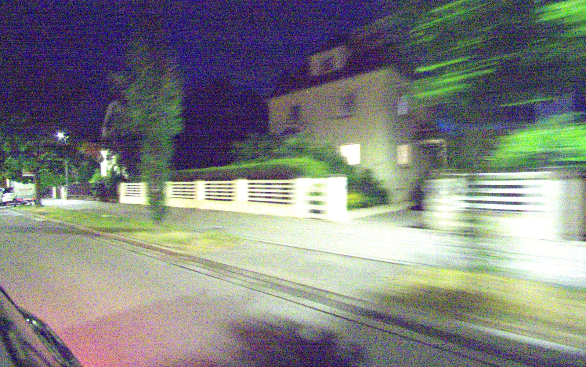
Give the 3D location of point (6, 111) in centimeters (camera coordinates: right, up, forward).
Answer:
(-1677, 410, 1813)

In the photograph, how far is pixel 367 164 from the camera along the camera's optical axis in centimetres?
1699

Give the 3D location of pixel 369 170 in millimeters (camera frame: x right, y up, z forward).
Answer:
(4434, 646, 16653)

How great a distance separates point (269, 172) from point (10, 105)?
1872 centimetres

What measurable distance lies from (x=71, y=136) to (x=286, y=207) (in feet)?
59.6

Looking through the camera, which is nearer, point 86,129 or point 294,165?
point 294,165

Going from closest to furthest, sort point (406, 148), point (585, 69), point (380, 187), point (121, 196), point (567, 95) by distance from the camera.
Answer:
1. point (585, 69)
2. point (567, 95)
3. point (380, 187)
4. point (406, 148)
5. point (121, 196)

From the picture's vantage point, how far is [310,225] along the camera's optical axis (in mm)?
9018

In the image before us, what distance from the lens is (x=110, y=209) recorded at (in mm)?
18431

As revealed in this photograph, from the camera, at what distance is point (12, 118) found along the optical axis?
17.5 m

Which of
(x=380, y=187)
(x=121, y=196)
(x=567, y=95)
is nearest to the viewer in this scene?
(x=567, y=95)

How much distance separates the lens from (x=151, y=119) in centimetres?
902

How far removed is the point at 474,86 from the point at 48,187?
44416mm

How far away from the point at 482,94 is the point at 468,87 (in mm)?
241

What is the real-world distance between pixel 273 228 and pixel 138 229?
14.3 feet

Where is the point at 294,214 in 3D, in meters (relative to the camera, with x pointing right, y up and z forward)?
(0.22, -1.10, 10.87)

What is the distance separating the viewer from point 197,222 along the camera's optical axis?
429 inches

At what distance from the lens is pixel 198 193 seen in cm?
1498

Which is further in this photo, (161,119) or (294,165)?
(294,165)

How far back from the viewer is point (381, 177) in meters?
16.5

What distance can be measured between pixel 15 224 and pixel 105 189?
1095 centimetres

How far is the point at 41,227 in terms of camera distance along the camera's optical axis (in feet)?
38.3

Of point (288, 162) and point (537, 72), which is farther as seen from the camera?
point (288, 162)
